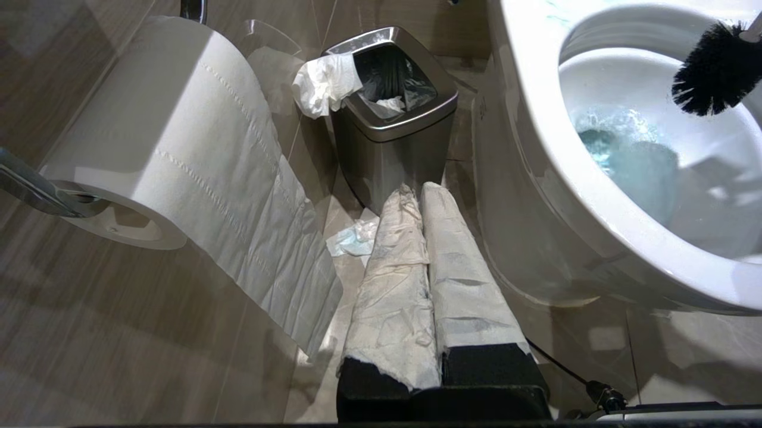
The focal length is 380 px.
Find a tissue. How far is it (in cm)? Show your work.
Pixel: (326, 81)
Edge pixels: (293, 96), (358, 75)
Size in pixels = √((358 - 293)² + (96 - 75)²) = 68 px
Physical size ≈ 10.9 cm
Distance from the camera = focal length × physical size / size in pixels = 380 × 10.9 / 68 = 60.9 cm
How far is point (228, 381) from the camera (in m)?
0.456
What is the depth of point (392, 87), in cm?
78.0
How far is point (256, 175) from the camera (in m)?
0.243
